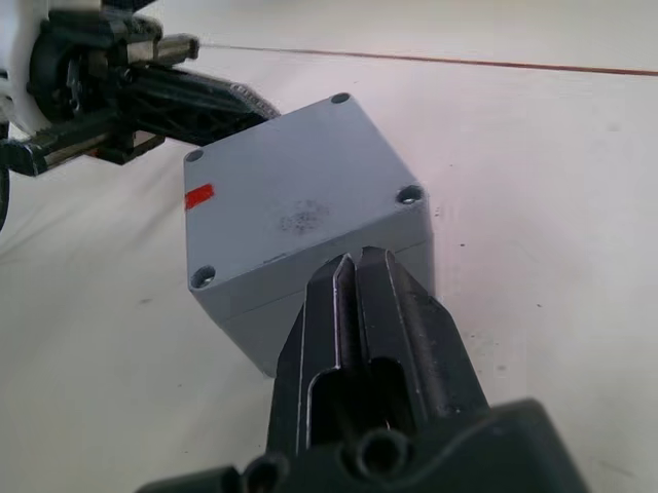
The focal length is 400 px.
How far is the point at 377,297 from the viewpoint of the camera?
76 mm

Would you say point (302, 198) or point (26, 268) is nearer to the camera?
point (302, 198)

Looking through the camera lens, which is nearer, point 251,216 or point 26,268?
point 251,216

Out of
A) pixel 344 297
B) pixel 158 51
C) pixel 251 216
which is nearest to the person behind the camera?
pixel 344 297

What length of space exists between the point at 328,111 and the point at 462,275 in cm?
7.8

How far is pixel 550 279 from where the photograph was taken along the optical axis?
5.97 inches

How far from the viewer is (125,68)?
6.30 inches

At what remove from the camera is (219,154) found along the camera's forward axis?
0.142 meters

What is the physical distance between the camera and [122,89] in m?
0.163

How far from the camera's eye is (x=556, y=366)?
13.0 centimetres

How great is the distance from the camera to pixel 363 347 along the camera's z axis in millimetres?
69

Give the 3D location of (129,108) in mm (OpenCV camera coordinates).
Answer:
(-85, -56, 168)

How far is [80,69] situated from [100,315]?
0.108 meters

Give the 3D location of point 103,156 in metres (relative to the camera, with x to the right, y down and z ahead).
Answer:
(-0.102, -0.038, 0.179)

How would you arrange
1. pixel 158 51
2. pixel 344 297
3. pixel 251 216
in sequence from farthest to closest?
pixel 158 51
pixel 251 216
pixel 344 297

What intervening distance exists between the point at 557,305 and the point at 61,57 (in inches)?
8.21

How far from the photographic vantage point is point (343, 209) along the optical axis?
110mm

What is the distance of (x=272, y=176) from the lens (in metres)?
0.128

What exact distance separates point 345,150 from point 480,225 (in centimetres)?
7.5

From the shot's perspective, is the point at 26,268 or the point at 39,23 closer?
the point at 39,23

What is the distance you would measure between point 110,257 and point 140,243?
1.7 cm

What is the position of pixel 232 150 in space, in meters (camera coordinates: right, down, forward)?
(-0.035, -0.032, 0.142)

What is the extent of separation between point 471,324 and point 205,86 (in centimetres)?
13.5
